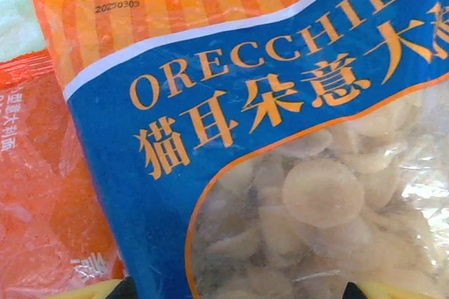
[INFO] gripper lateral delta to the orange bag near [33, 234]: Left by 8 centimetres
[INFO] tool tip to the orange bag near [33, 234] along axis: 3 centimetres
